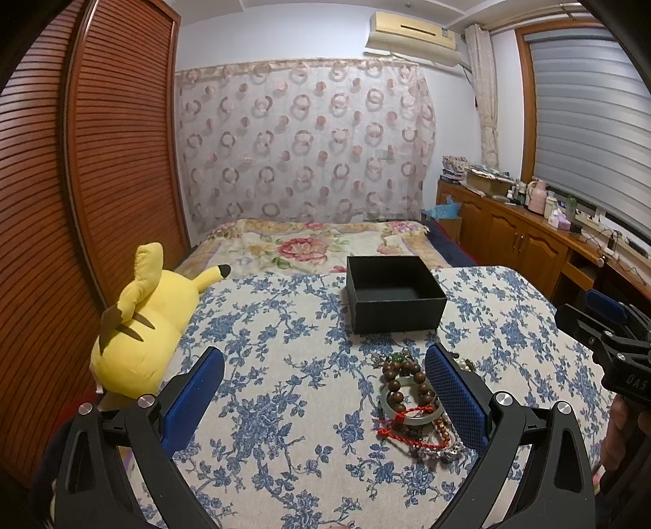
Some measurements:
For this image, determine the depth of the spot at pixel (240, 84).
156.6 centimetres.
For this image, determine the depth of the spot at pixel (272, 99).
167.9 centimetres.
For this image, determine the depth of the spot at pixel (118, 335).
39.2 centimetres.
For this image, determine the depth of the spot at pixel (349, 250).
125.2 centimetres.
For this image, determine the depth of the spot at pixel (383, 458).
18.6 centimetres.
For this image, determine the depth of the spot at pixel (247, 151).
187.8 centimetres.
